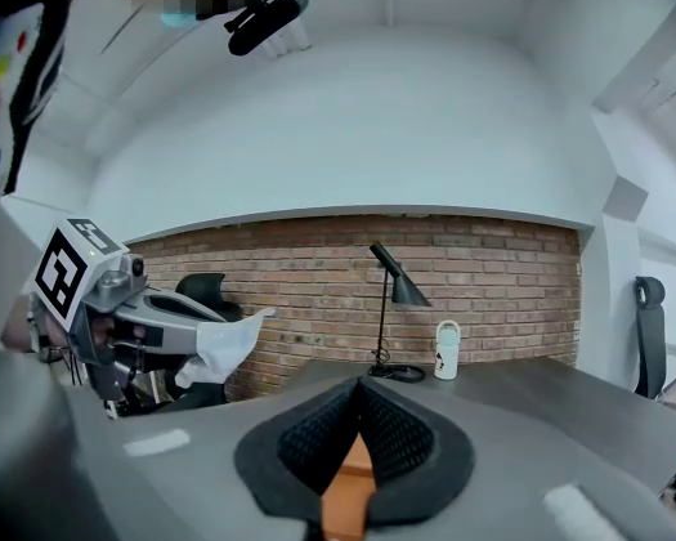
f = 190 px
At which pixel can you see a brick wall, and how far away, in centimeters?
[500, 298], 72.5 cm
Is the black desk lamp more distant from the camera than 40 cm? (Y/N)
Y.
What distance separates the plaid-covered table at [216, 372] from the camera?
Not in frame.
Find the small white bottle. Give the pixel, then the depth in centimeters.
[446, 351], 62.6 cm
